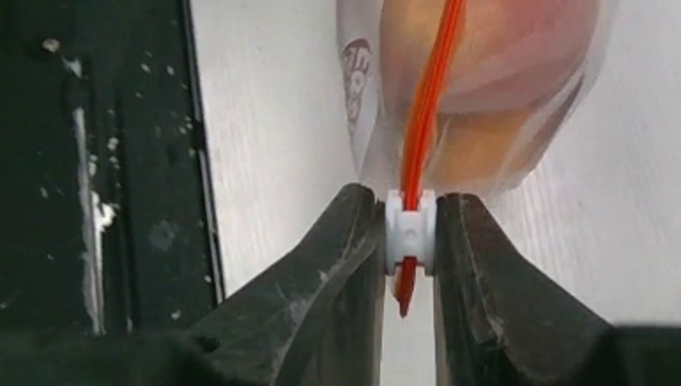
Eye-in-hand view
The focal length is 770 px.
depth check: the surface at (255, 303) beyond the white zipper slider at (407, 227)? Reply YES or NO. NO
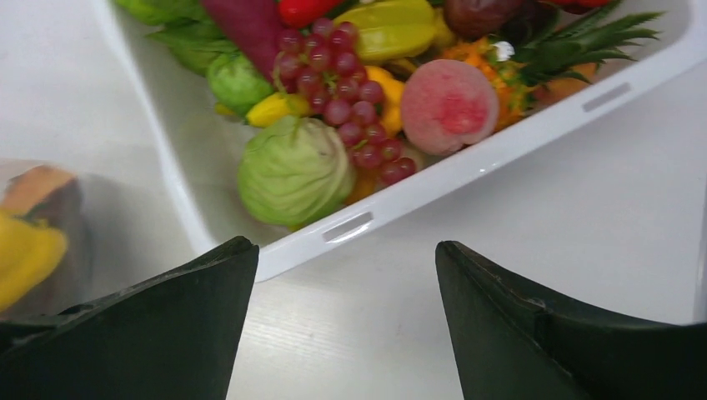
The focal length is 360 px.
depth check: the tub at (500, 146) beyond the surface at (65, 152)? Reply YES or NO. NO
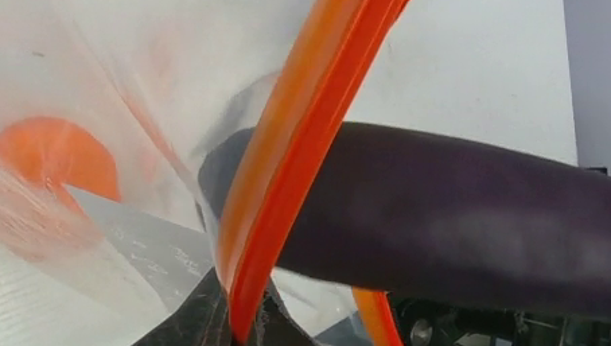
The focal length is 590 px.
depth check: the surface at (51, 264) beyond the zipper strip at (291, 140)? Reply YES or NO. YES
